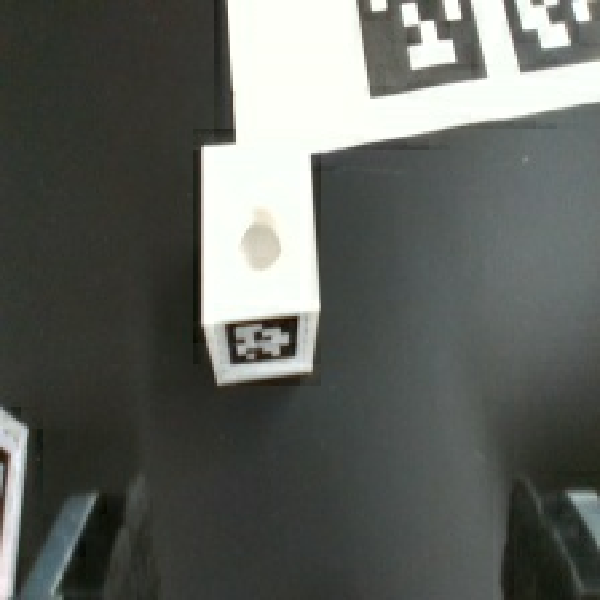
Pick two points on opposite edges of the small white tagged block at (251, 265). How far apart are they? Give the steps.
True span ≈ 2.9 cm
Edge pixels: (202, 265), (314, 265)
Span in pixels = 314 − 202 = 112 px
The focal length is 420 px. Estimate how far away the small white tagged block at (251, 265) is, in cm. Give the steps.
Distance = focal length × true span / span in pixels = 420 × 2.9 / 112 = 10.9 cm
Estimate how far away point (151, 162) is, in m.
0.152
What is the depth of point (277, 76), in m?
0.163
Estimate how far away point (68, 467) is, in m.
0.126
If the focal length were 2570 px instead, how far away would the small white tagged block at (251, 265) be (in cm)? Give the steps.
Distance = focal length × true span / span in pixels = 2570 × 2.9 / 112 = 66.5 cm
